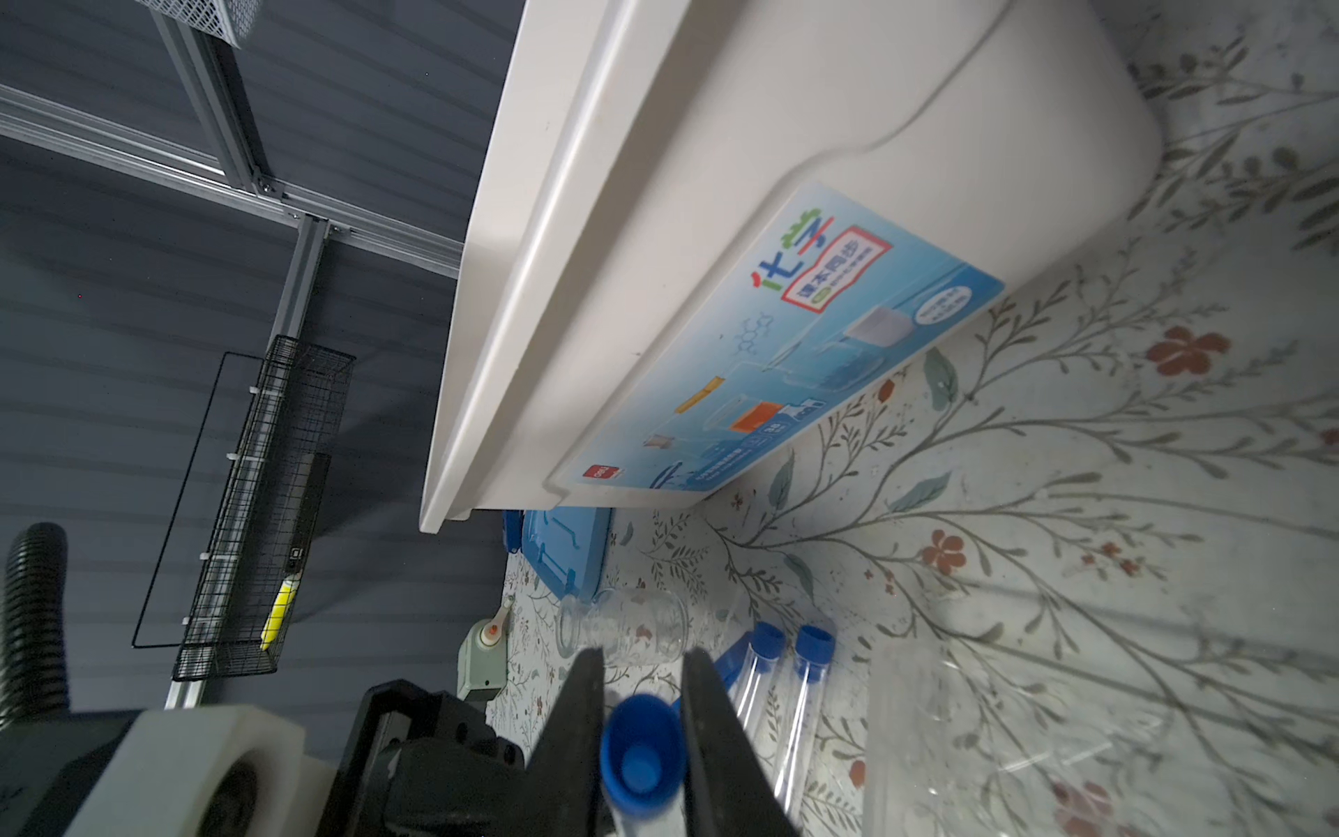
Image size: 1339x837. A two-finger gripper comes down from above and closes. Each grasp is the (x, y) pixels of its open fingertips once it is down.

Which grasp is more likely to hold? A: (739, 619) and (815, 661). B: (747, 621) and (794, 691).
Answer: B

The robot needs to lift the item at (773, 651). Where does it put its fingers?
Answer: [[743, 606], [806, 697]]

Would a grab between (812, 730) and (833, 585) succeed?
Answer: Yes

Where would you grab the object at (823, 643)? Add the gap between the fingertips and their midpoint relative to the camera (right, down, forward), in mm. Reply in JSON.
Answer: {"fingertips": [[797, 695], [845, 608]], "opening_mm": 50, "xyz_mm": [81, 106, 215]}

